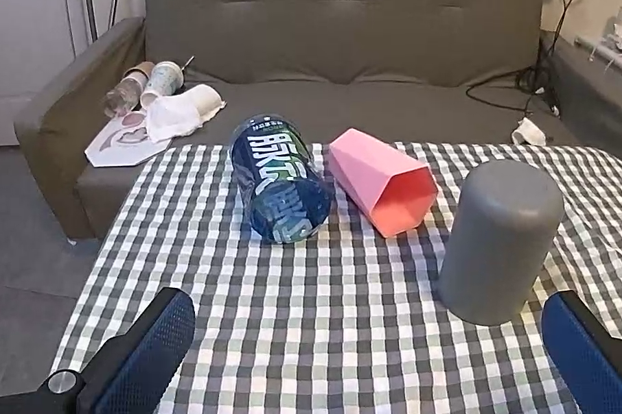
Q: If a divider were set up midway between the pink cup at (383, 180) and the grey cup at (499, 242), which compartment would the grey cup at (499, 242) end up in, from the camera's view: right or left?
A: Right.
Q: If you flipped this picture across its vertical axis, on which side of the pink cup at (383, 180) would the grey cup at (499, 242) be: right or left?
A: Left.
